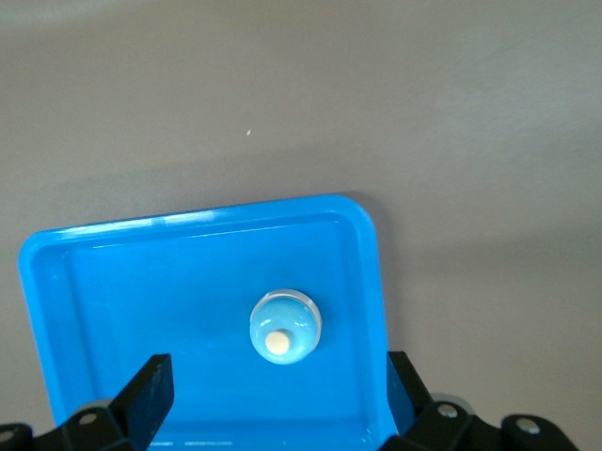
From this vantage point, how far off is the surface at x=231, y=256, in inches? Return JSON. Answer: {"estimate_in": 13.3}
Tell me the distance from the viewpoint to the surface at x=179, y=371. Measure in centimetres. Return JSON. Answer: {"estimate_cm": 36.5}
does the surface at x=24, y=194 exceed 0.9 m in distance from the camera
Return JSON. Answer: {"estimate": false}
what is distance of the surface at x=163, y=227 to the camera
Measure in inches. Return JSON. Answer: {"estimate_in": 12.3}
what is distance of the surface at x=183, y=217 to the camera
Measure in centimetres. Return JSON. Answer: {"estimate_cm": 30.8}
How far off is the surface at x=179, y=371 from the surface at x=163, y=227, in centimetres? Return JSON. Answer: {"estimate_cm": 15.5}
